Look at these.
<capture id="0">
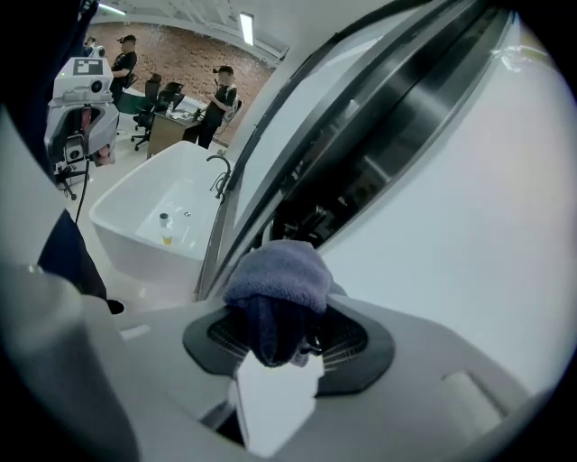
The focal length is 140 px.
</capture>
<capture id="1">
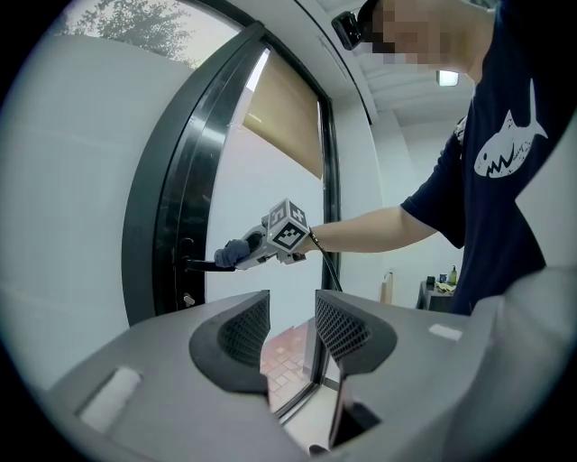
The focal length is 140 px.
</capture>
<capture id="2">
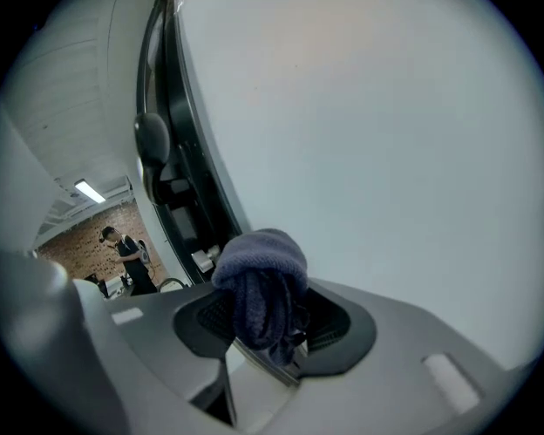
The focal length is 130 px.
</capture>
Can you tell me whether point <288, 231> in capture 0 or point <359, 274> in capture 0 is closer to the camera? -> point <359, 274> in capture 0
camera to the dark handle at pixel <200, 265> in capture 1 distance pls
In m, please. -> 0.279
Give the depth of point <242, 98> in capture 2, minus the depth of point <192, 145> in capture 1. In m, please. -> -0.189
